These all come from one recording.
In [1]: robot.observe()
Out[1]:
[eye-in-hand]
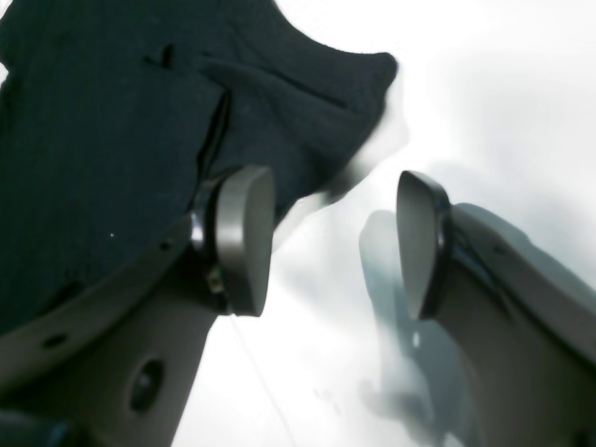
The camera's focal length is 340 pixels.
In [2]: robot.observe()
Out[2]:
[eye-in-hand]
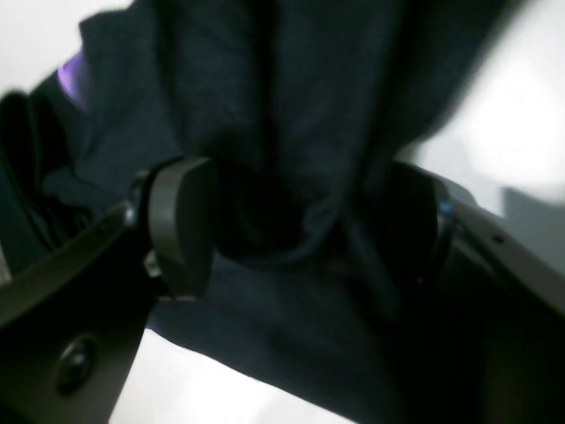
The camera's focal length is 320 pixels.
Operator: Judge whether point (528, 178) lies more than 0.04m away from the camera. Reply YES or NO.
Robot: YES
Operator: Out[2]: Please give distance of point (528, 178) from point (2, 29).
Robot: 0.422m
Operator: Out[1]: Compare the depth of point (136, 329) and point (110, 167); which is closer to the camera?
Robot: Should be point (136, 329).
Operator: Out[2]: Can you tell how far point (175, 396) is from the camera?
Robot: Maybe 0.237m.
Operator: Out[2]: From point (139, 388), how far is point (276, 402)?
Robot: I get 0.160m.
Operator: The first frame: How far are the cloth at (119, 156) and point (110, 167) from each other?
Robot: Somewhere around 0.015m.
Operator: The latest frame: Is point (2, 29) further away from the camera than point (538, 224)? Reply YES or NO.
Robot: YES
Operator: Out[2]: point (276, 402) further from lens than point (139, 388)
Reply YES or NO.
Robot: NO
